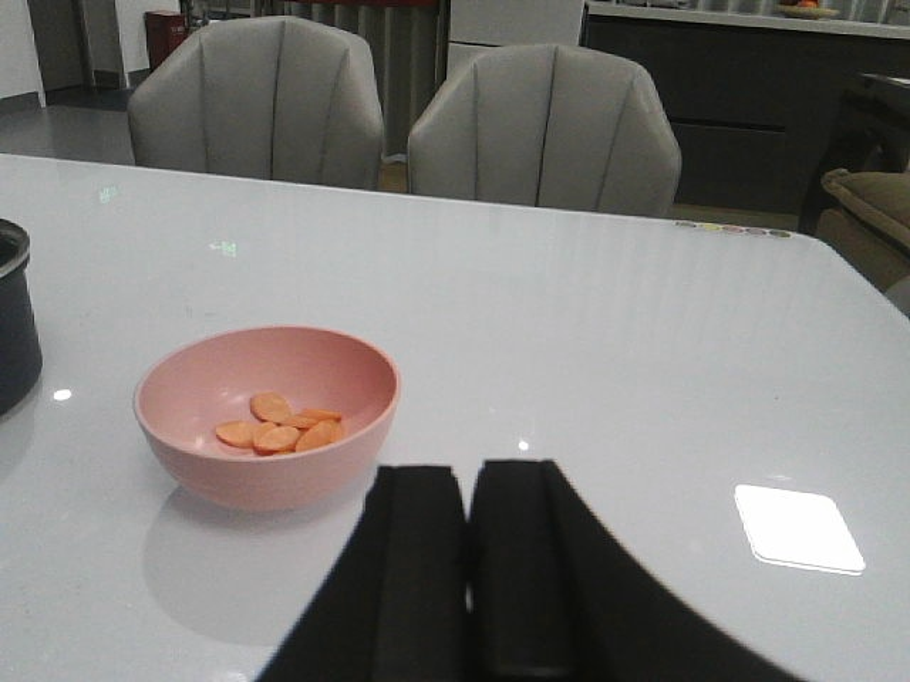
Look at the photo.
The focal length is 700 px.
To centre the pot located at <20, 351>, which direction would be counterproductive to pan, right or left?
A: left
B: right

B

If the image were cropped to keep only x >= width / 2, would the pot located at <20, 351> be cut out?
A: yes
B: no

A

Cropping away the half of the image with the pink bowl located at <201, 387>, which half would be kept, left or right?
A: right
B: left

A

